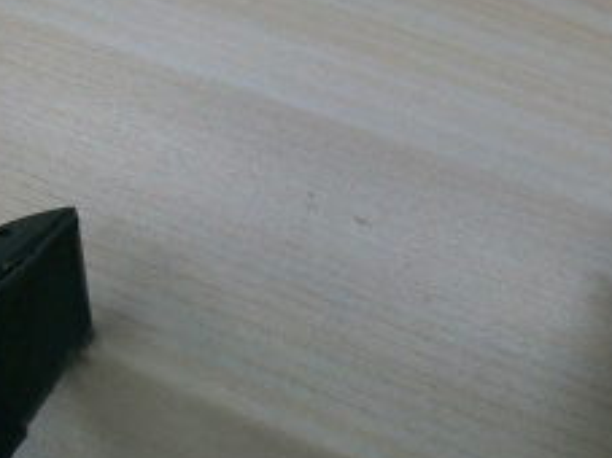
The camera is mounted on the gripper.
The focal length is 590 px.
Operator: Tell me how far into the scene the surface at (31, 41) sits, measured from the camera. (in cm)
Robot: About 12.6 cm.
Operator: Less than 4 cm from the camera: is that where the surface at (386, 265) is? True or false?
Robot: false
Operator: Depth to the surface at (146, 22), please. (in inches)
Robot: Maybe 5.0 in.
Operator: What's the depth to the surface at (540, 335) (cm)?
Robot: About 10.0 cm.
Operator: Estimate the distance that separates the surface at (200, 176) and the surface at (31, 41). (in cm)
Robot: It's about 5.2 cm.
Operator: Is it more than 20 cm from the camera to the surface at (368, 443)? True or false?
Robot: false
